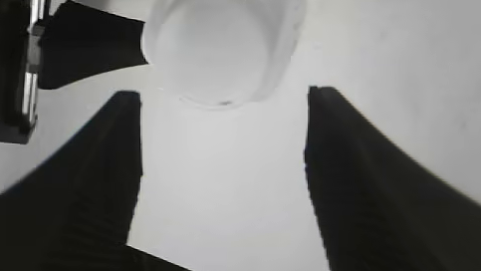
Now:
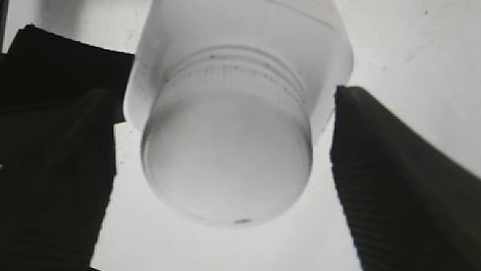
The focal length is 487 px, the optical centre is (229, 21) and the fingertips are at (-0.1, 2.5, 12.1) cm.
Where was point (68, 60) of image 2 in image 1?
[98, 21]
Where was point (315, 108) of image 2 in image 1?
[279, 34]
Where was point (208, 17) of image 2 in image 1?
out of view
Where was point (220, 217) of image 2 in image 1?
[207, 99]
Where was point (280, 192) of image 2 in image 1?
[250, 77]
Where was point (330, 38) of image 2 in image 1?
out of view
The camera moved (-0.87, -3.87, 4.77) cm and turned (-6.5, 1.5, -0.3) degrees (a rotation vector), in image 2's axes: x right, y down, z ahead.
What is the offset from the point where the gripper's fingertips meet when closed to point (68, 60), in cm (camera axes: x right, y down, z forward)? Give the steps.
Match in image 1: (98, 21)
Lens distortion: small
Corrected for the turn = (98, 21) rotated by (6.5, -1.5, 0.3) degrees = (83, -35)
Parallax in y = -35 − 60 = -95 px
Pixels from centre = -35 − 21 = -56 px
Depth = (focal length × move down − pixels from centre × move ahead) / parallax = (487 × (-3.87) − (-56) × 4.77) / (-95) = (-1884.69 − (-267.12)) / (-95) = -1617.57 / (-95) = 17.0 cm
Right of the camera = (x − centre x) × depth / focal length = (68 − 229) × 17.0 / 487 = -5.6 cm
Down from the camera = (y − centre y) × depth / focal length = (60 − 21) × 17.0 / 487 = 1.4 cm
Offset = (right, down, depth) − fingertips = (-5.6, 1.4, 17.0) − (-0.1, 2.5, 12.1) = (-5.5, -1.1, 4.9) cm
If I closed now, would that point be between the fingertips? no
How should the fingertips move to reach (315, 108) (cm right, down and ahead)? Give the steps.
Match in image 1: (279, 34)
Lens distortion: small
Corrected for the turn = (279, 34) rotated by (6.5, -1.5, 0.3) degrees = (266, -21)
Parallax in y = -21 − 108 = -129 px
Pixels from centre = -21 − 21 = -42 px
Depth = (focal length × move down − pixels from centre × move ahead) / parallax = (487 × (-3.87) − (-42) × 4.77) / (-129) = (-1884.69 − (-200.34)) / (-129) = -1684.35 / (-129) = 13.1 cm
Right of the camera = (x − centre x) × depth / focal length = (315 − 229) × 13.1 / 487 = 2.3 cm
Down from the camera = (y − centre y) × depth / focal length = (108 − 21) × 13.1 / 487 = 2.3 cm
Offset = (right, down, depth) − fingertips = (2.3, 2.3, 13.1) − (-0.1, 2.5, 12.1) = (2.4, -0.2, 1.0) cm
If I closed now, would that point be between the fingertips? maybe
